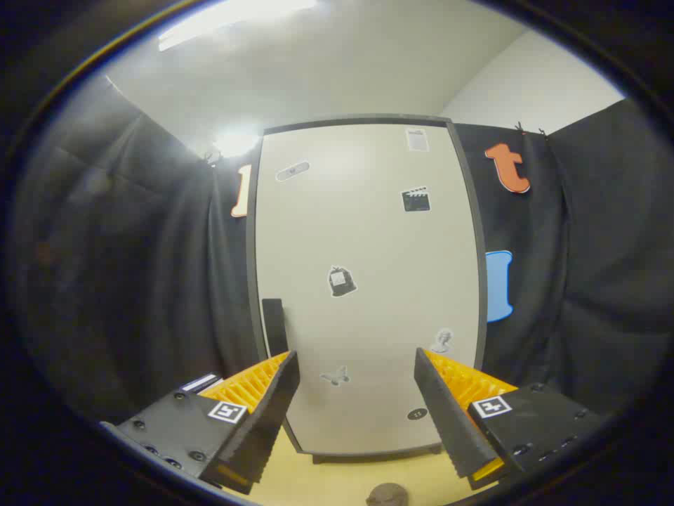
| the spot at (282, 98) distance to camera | 147.4cm. |
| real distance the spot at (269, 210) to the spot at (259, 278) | 12.2cm. |
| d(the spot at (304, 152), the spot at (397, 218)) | 20.1cm. |
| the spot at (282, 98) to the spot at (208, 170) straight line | 112.2cm. |
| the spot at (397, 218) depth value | 32.5cm. |
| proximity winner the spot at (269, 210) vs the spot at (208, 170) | The spot at (269, 210). |
